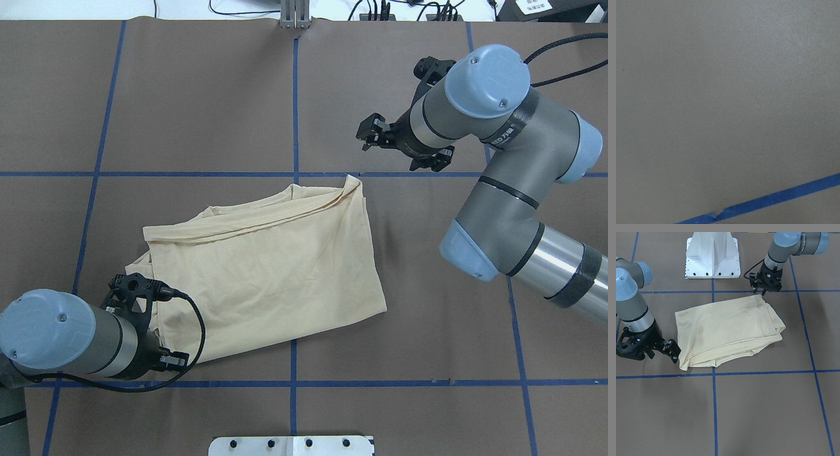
How far do you reckon the surface at (742, 97) is from the surface at (820, 134)? Measure in centimetres.
=> 8.2
Work out how far the surface at (717, 32) is from the camera's viewpoint. Measure in centimetres.
=> 29.8
If I'm looking through this camera, how far away is the surface at (824, 10)? Measure in centimetres.
=> 27.9
Say the depth of the surface at (727, 174). Measure in centimetres.
=> 26.4
Depth estimate for the surface at (750, 159), please. Measure in centimetres.
=> 26.2
In this picture, how far from the camera is the surface at (685, 221)? Measure in centimetres.
=> 26.2
Estimate how far from the lens the surface at (742, 97) is. Measure in centimetres.
=> 27.7
